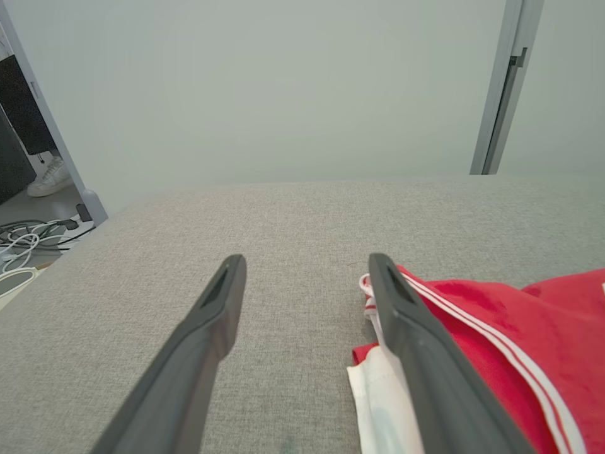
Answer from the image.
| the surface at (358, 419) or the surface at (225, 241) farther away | surface at (225, 241) |
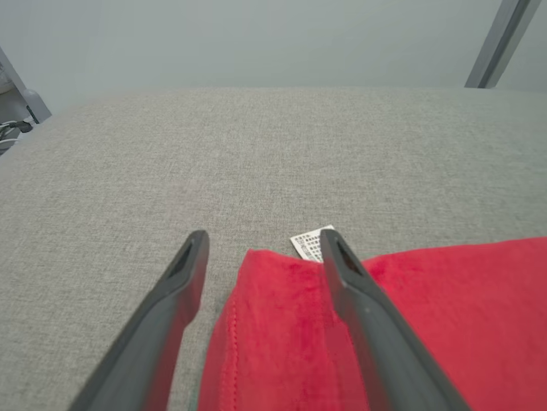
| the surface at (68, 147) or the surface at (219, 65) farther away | surface at (219, 65) |
